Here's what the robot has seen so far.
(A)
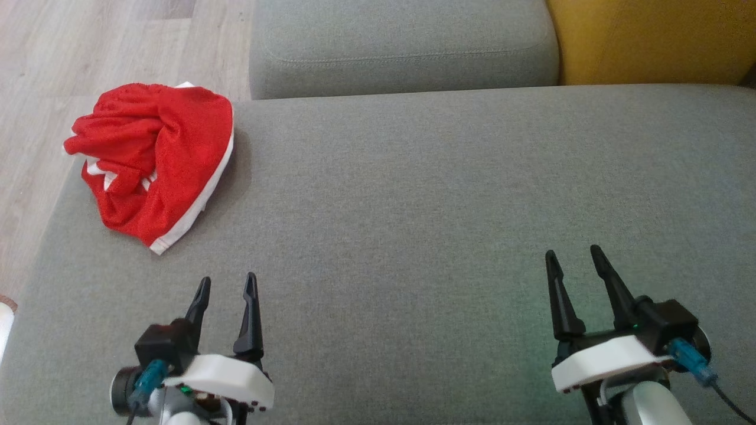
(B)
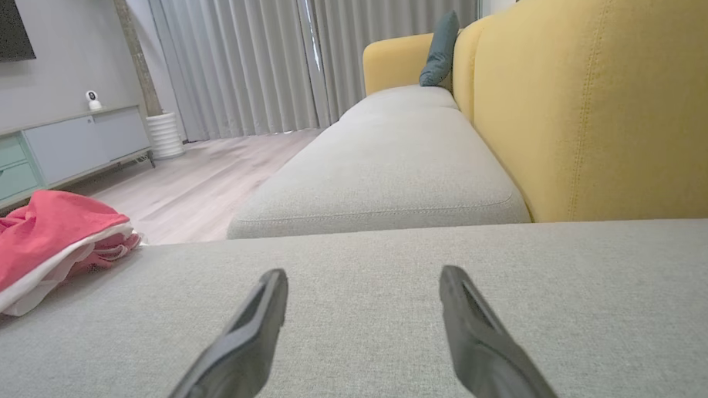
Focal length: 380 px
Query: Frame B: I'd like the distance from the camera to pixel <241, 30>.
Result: 3.82 meters
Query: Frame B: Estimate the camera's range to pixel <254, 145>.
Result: 3.55 meters
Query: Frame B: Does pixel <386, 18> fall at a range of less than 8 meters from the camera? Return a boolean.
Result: true
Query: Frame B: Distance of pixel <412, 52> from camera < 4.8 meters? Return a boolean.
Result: true
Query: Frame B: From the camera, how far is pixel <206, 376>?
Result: 0.07 meters
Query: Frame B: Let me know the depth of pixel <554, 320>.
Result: 0.26 meters
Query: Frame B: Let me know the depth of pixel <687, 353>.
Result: 0.22 meters
